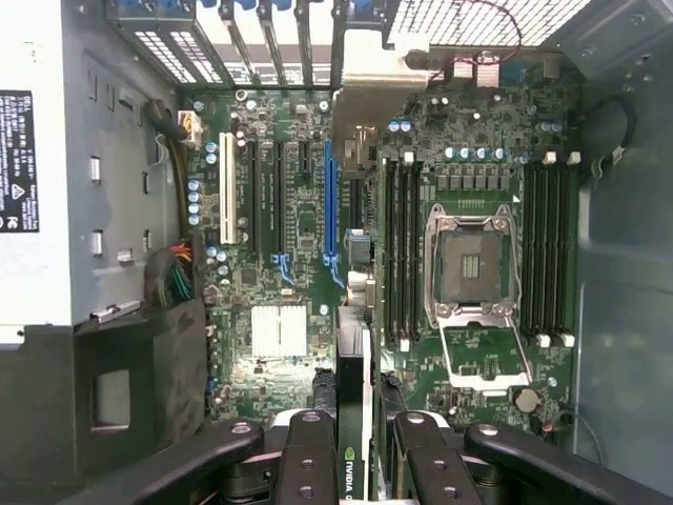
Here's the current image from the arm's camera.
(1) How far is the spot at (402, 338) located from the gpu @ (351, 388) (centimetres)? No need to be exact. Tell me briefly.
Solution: I get 21 cm.
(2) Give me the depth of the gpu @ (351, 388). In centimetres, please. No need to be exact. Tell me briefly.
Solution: 13 cm.
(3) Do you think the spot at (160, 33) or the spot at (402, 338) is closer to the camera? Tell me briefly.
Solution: the spot at (160, 33)
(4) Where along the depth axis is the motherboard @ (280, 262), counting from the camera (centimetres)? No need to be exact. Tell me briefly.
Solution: Around 34 cm.
